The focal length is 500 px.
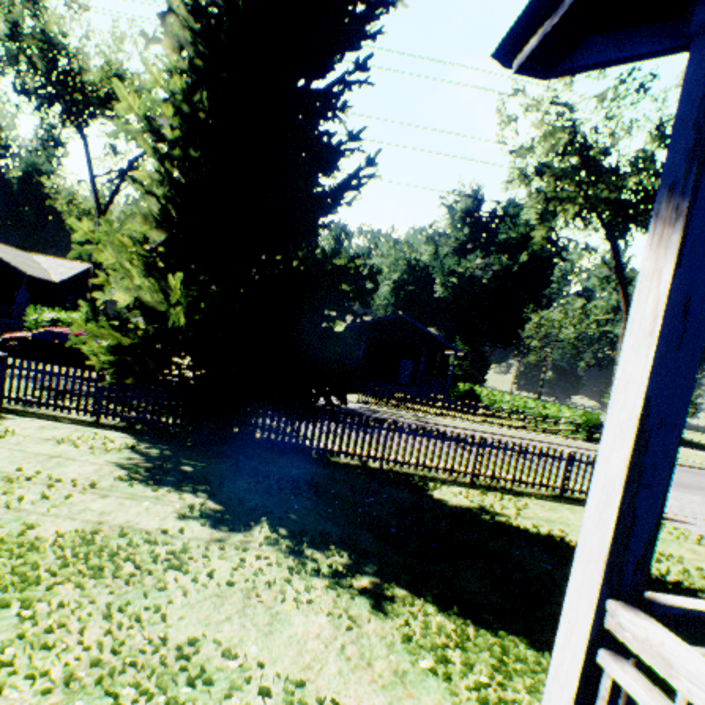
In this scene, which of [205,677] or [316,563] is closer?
[205,677]

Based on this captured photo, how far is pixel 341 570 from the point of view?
21.1 feet

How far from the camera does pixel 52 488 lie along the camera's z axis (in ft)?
24.1

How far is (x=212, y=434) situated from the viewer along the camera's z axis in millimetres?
11748

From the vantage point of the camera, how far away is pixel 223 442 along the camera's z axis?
12.9m

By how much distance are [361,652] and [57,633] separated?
2821 mm

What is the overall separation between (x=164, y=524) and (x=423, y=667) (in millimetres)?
4025

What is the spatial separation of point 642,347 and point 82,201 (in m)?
88.5

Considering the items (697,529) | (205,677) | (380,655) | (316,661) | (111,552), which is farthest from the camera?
(697,529)

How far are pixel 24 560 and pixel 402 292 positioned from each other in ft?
176

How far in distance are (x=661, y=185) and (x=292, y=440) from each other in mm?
12938

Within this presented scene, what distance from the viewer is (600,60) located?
266 cm

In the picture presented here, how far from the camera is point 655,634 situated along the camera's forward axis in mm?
1818

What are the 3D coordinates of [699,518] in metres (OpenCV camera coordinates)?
(9.64, 4.72, 14.85)

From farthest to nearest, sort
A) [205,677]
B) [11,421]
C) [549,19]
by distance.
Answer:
[11,421] > [205,677] > [549,19]

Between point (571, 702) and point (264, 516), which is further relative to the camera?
point (264, 516)

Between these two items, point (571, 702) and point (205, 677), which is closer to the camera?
point (571, 702)

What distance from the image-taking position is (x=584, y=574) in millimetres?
2150

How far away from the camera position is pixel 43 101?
2985 cm

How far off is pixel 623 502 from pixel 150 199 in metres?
11.6

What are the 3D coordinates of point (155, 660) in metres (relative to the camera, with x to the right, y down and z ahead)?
(-1.69, 2.63, 3.99)

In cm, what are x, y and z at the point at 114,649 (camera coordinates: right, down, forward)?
(-203, 252, 394)

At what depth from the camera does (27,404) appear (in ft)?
40.7
